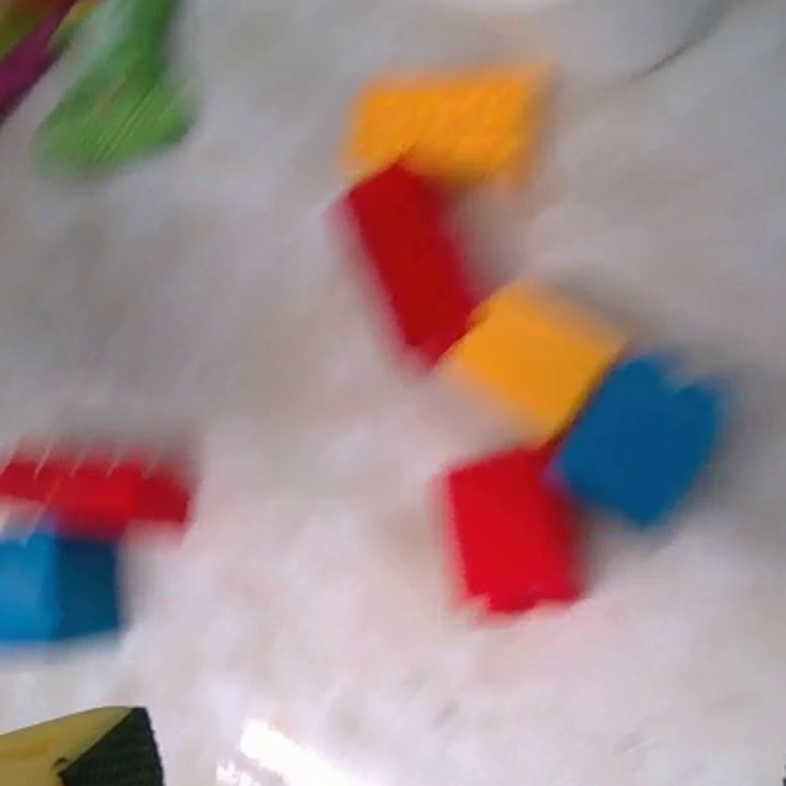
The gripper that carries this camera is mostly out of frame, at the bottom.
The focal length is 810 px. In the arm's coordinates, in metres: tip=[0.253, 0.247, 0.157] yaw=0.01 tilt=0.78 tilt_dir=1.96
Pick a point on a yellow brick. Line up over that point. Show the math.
Yellow brick: pixel (533, 352)
Going straight down, the gripper lands at: (648, 695)
Gap right in the picture ≈ -0.021 m
Gap up in the picture ≈ 0.092 m
Picture right, in the arm's axes = (cos(yaw), sin(yaw)) = (cos(0.01), sin(0.01)) = (1.000, 0.010)
Picture up, in the arm's axes = (-sin(yaw), cos(yaw)) = (-0.010, 1.000)
Move = gap right · picture right + gap up · picture up = -0.021 · (1.000, 0.010) + 0.092 · (-0.010, 1.000) = (-0.022, 0.092) m
Target = tip + move = (0.253, 0.247) + (-0.022, 0.092) = (0.231, 0.339) m
Distance to move = √((-0.022)² + 0.092²) = 0.095 m
Lined up before moving (within 0.02 m)? 0.095 ≥ 0.02, so no
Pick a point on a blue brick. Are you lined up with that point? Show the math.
Blue brick: pixel (632, 455)
Going straight down, the gripper lands at: (648, 695)
Gap right in the picture ≈ 0.005 m
Gap up in the picture ≈ 0.061 m
Picture right, in the arm's axes = (cos(yaw), sin(yaw)) = (cos(0.01), sin(0.01)) = (1.000, 0.010)
Picture up, in the arm's axes = (-sin(yaw), cos(yaw)) = (-0.010, 1.000)
Move = gap right · picture right + gap up · picture up = 0.005 · (1.000, 0.010) + 0.061 · (-0.010, 1.000) = (0.004, 0.061) m
Target = tip + move = (0.253, 0.247) + (0.004, 0.061) = (0.257, 0.308) m
Distance to move = √(0.004² + 0.061²) = 0.061 m
Lined up (within 0.02 m)? 0.061 ≥ 0.02, so no
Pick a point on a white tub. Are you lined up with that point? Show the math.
White tub: pixel (610, 11)
Going straight down, the gripper lands at: (648, 695)
Gap right in the picture ≈ 0.008 m, ignoring height (the point only appears left of the landing spot because of the viewpoint)
Gap up in the picture ≈ 0.184 m
Picture right, in the arm's axes = (cos(yaw), sin(yaw)) = (cos(0.01), sin(0.01)) = (1.000, 0.010)
Picture up, in the arm's axes = (-sin(yaw), cos(yaw)) = (-0.010, 1.000)
Move = gap right · picture right + gap up · picture up = 0.008 · (1.000, 0.010) + 0.184 · (-0.010, 1.000) = (0.006, 0.184) m
Target = tip + move = (0.253, 0.247) + (0.006, 0.184) = (0.259, 0.431) m
Distance to move = √(0.006² + 0.184²) = 0.184 m
Lined up (within 0.02 m)? 0.184 ≥ 0.02, so no
